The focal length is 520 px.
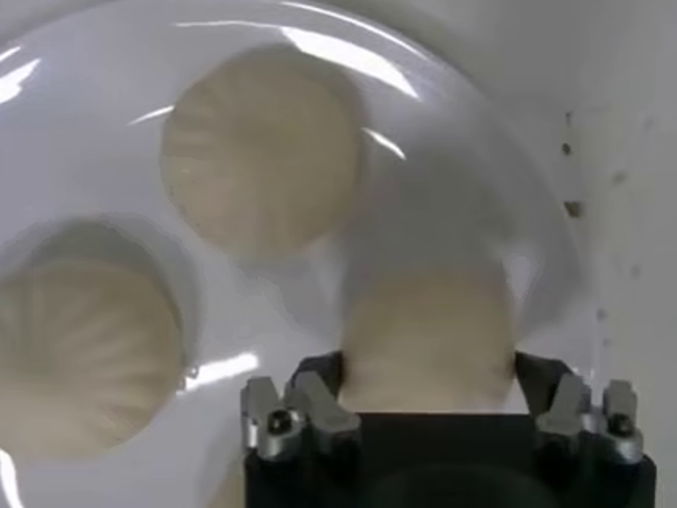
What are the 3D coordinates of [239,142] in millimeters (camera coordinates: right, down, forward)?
(-38, -44, 209)

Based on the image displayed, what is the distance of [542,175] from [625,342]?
93 millimetres

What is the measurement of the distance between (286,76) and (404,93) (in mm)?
50

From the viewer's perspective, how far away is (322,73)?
0.713 feet

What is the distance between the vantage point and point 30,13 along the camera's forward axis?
23.4 cm

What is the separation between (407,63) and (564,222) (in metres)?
0.100

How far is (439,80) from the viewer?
21.4 cm

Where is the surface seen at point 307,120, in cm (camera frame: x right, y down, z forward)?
(-1.2, -5.4, 21.1)

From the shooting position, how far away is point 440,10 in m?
0.232

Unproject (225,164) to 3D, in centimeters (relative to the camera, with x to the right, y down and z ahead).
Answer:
(-4.4, -3.5, 21.0)

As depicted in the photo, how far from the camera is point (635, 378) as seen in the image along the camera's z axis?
0.773ft

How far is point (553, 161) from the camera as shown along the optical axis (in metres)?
0.233

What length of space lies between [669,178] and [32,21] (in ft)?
0.981

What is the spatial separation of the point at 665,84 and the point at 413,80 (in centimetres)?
13.1

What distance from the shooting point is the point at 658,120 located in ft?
0.766

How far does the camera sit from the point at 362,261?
0.233 meters

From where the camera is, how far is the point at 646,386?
0.235 meters

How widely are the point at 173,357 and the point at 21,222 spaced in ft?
0.278
